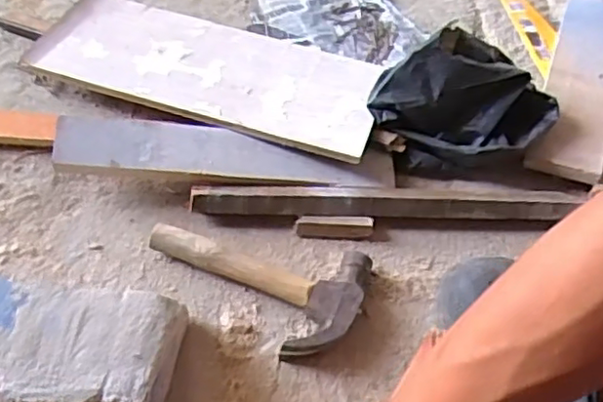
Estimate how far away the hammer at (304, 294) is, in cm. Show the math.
Edge pixels: (149, 243), (371, 273)
Actual size across the line of sight: about 21.5 cm
Size in the image = sqrt((371 - 149)^2 + (273 - 243)^2) = 224 px
Focal length: about 650 px
Depth = focal length * actual size / size in the image = 650 * 21.5 / 224 = 62.4 cm
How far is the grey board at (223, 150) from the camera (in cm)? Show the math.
Edge pixels: (55, 139), (395, 176)
Actual size across the line of sight: about 36.0 cm
Size in the image = sqrt((395 - 55)^2 + (176 - 139)^2) = 342 px
Depth = focal length * actual size / size in the image = 650 * 36.0 / 342 = 68.4 cm
